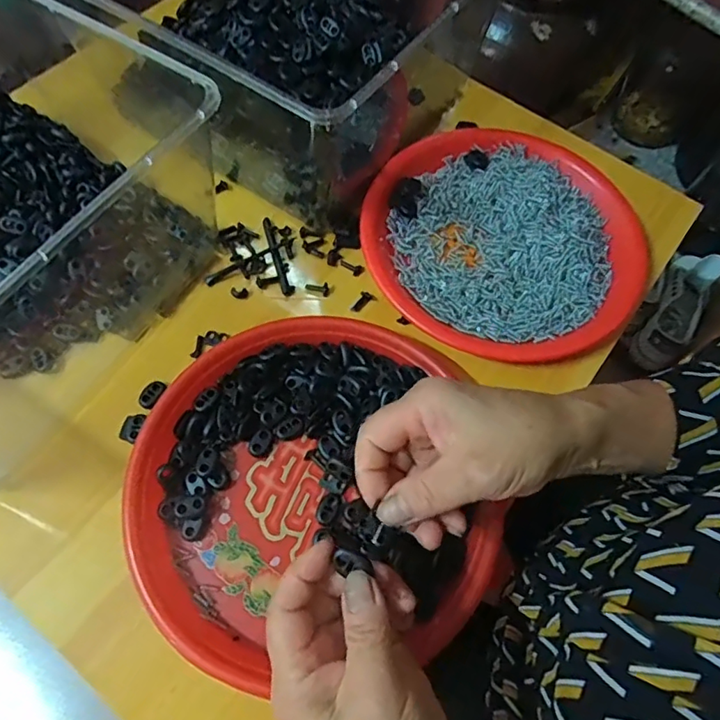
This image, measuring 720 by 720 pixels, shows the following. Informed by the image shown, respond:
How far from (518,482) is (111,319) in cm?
32.0

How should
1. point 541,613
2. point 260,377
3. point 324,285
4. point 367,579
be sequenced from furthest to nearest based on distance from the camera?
point 324,285 > point 260,377 > point 541,613 > point 367,579

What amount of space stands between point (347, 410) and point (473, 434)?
14.0cm

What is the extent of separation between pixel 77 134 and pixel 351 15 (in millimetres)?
274

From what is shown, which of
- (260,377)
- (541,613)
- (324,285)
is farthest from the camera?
(324,285)

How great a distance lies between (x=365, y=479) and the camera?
27.2 centimetres

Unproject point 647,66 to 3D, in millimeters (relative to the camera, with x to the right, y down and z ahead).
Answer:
(584, -596, 1071)

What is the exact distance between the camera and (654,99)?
1.13 meters

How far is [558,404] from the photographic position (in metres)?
0.26

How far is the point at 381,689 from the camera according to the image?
23.0cm

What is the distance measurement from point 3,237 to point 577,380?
463 millimetres

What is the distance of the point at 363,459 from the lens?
27.3 centimetres

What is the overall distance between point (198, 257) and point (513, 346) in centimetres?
26.2

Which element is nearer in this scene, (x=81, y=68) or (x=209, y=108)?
(x=209, y=108)

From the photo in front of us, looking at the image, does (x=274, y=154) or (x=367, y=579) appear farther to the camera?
(x=274, y=154)

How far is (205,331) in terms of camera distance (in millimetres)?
412

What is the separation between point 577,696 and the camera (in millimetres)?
240

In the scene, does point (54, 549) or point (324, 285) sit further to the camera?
point (324, 285)

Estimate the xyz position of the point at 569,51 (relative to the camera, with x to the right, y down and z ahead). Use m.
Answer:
(0.424, -0.624, 1.067)

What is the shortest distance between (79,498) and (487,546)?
27.2cm

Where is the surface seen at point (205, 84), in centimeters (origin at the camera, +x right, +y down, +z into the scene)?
(-9.4, -16.8, 32.2)

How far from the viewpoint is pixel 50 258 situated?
1.332 ft

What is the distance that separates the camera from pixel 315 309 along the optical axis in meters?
0.42
